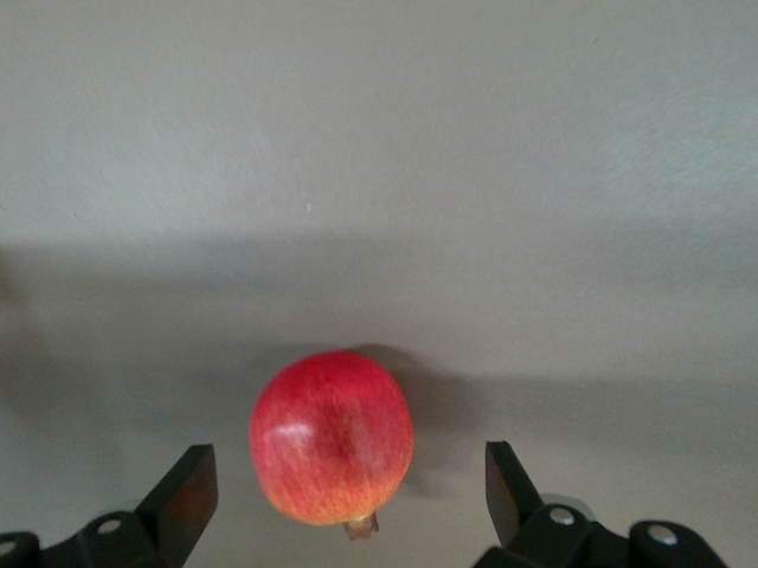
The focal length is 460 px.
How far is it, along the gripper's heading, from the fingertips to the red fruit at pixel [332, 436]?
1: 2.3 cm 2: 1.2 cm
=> 1: 2.3 cm
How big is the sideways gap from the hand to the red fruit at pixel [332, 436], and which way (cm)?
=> 0.9 cm to the left
